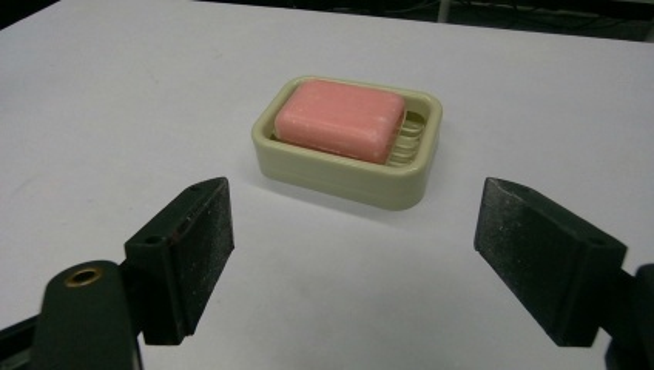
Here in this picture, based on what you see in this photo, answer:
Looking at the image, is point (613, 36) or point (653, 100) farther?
point (613, 36)

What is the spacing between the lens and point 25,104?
0.347 metres

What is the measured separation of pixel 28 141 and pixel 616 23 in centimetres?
223.9

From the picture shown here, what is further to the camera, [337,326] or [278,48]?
[278,48]

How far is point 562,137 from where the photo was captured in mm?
244

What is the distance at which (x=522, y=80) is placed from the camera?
291mm

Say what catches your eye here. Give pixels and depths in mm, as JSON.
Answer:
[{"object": "cream soap dish", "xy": [340, 176], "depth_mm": 214}]

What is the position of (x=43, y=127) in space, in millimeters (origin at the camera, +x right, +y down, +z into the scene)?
(-270, -55, 317)

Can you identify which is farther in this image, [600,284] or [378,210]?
[378,210]

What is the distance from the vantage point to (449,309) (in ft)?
0.576

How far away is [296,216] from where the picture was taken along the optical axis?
0.730ft

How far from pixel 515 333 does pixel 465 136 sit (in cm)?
14.3

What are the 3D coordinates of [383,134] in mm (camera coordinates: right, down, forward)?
(34, -30, 203)

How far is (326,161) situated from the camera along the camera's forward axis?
0.686 feet

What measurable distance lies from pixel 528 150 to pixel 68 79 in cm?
46.0

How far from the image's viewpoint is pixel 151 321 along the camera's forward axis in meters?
0.067

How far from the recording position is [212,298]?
0.630 feet

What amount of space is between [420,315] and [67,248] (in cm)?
23.1
